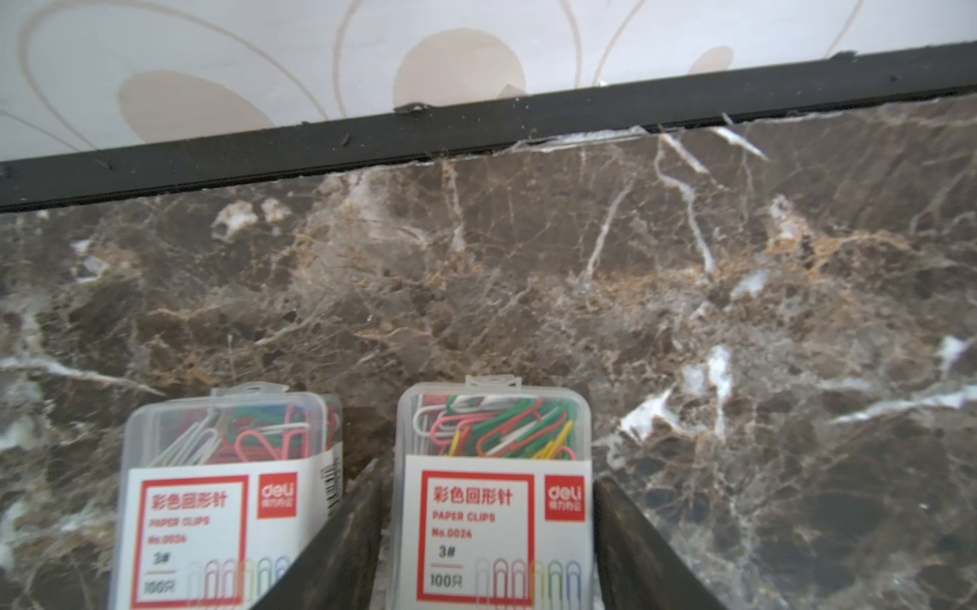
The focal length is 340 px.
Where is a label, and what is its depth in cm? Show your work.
Location: (496, 532)
Opposite edges: (401, 532), (591, 535)
Apparent size = sqrt((591 - 401)^2 + (535 - 532)^2) = 190 px
Physical size ≈ 4.7 cm
Distance = focal length * physical size / apparent size = 340 * 4.7 / 190 = 8.4 cm
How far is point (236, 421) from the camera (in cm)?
9.2
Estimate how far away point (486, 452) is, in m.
0.087
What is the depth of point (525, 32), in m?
0.129
